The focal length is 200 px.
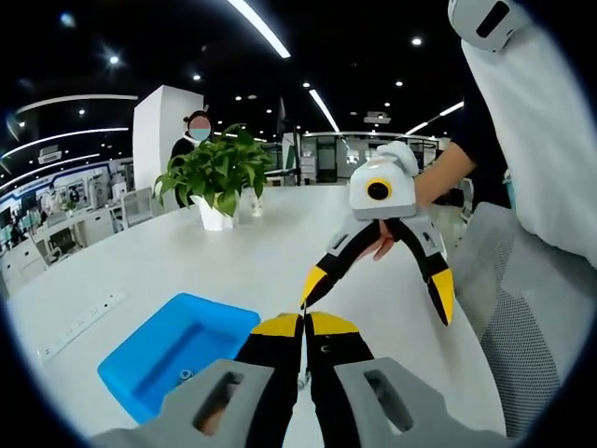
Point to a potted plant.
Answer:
(219, 172)

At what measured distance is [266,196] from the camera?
1.286m

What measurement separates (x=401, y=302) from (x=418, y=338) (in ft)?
0.246

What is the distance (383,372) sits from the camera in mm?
47

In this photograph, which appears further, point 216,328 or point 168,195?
point 168,195

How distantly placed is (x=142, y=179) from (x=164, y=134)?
0.885 meters

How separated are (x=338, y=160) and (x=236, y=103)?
3.185 m

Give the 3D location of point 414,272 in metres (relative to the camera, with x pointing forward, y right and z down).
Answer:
(0.328, 0.216, 0.091)

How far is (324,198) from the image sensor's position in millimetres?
1109

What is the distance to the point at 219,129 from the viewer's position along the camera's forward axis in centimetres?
439.8

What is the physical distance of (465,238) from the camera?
0.920ft

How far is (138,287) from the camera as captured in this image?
282 mm

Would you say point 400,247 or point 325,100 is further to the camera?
point 325,100

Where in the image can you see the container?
[141,358]

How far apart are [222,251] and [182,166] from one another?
28.8cm

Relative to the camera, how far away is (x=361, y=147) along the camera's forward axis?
17.027ft

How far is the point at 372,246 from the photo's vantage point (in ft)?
0.799

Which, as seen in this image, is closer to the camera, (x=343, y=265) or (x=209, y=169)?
(x=343, y=265)

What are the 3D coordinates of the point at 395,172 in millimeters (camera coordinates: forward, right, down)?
(180, 94, -53)
